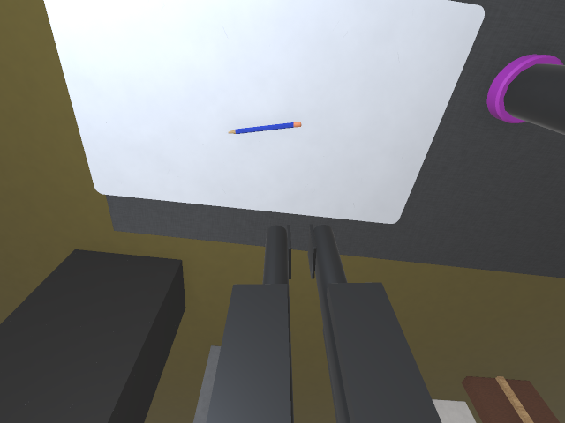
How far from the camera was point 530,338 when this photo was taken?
6.087ft

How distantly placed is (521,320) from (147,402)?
219.8 cm

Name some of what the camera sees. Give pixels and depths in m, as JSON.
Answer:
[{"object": "pencil", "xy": [266, 128], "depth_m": 0.423}]

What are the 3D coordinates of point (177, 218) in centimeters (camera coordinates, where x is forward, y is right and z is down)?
(52.3, -20.3, 1.3)

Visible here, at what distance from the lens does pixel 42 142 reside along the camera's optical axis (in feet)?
3.69

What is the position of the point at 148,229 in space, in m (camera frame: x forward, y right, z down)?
(0.537, -0.264, 0.036)

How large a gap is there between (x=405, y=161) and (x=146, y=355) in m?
1.19

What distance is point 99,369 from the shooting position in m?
0.96

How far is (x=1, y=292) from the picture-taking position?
1599 mm

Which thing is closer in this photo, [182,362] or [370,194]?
[370,194]

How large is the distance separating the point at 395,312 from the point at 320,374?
0.84m

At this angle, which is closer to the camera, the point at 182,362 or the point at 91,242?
the point at 91,242

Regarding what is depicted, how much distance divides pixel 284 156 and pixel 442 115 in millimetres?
253

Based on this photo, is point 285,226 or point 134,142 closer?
point 134,142

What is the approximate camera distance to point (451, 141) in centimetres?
44.4

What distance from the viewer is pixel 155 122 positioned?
42.5cm

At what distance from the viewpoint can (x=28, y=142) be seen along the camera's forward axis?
1125 millimetres

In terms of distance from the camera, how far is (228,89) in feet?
1.31
